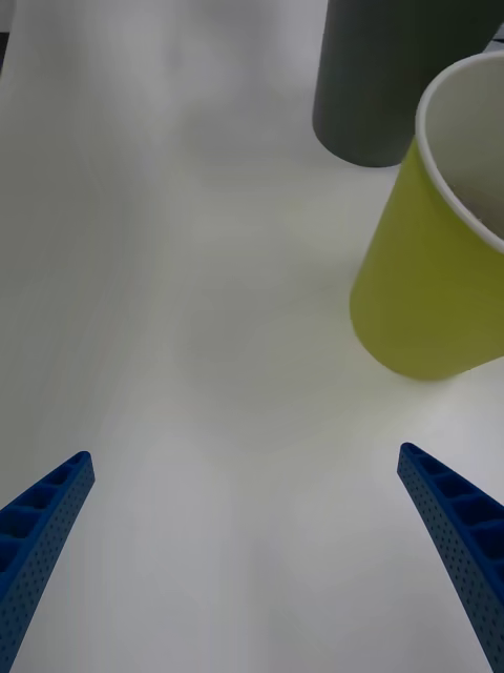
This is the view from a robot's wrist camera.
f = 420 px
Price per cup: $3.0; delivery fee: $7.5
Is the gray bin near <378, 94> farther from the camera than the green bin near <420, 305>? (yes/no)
Yes
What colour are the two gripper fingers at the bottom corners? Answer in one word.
Blue
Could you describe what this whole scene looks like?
A pale, mostly bare surface fills the view, with a yellow-green cup and a dark gray cylindrical object near the upper right. Two blue gripper fingers reach in from the lower corners.
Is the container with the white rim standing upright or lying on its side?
It is standing upright.
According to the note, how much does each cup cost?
$3.0 per cup
